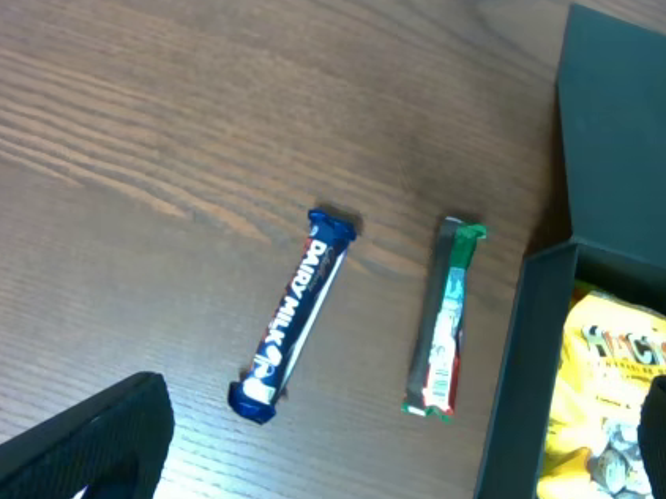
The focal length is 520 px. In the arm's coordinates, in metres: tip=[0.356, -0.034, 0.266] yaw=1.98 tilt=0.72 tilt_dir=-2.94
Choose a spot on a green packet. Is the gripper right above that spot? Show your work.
Green packet: at (431, 390)
Where the gripper would land: (327, 362)
Error right in the image ≈ 0.069 m
Error up in the image ≈ -0.018 m
Image right, in the arm's axes = (cos(yaw), sin(yaw)) = (cos(1.98), sin(1.98)) = (-0.398, 0.917)
Image up, in the arm's axes = (-sin(yaw), cos(yaw)) = (-0.917, -0.398)
Move = error right * image right + error up * image up = 0.069 * (-0.398, 0.917) + (-0.018) * (-0.917, -0.398) = (-0.011, 0.070) m
New position = tip + move = (0.356, -0.034) + (-0.011, 0.070) = (0.345, 0.036) m
Distance to move = sqrt((-0.011)^2 + 0.070^2) = 0.071 m
Lined up (within 0.02 m)? 0.071 >= 0.02, so no
